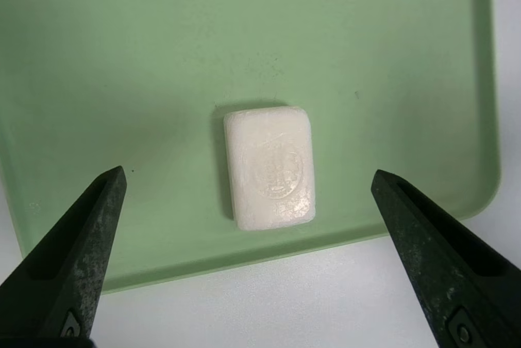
Query: wondering how long the white soap-like block is
Roughly is fine.
Result: 9 cm.
Query: Grasp planning: width of the white soap-like block? Roughly is fine.
Result: It measures about 6 cm.
Query: Distance of the white soap-like block from the lens? Roughly is fine.
Result: 23 cm from the camera.
